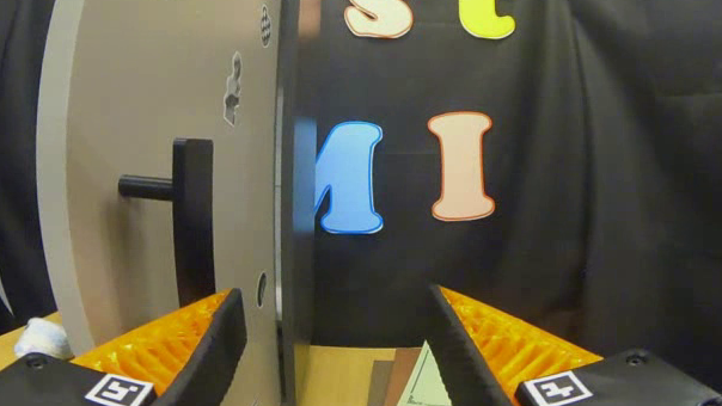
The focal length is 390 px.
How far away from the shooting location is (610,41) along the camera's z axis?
0.69 meters

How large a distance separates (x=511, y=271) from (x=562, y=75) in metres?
0.57

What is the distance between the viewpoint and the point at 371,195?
0.89 metres

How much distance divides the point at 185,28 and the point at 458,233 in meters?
0.82

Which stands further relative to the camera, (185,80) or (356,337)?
(356,337)

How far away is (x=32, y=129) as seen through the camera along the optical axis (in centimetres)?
71.2

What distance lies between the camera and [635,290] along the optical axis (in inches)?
26.90

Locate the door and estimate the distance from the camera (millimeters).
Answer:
(163,137), 161 millimeters

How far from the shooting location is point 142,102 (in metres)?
0.14

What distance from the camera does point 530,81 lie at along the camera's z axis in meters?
0.85

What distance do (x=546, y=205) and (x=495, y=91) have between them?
347mm

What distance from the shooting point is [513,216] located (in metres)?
0.89

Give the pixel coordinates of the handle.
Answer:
[190,203]

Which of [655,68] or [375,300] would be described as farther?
[375,300]

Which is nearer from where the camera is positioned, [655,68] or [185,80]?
[185,80]

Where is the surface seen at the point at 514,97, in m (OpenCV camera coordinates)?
(0.390, -0.282, 0.859)

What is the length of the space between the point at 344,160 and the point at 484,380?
80.4 cm

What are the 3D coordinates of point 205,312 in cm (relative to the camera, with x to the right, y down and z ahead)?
(-5.9, 5.1, 13.4)

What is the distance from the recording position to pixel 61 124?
0.09m
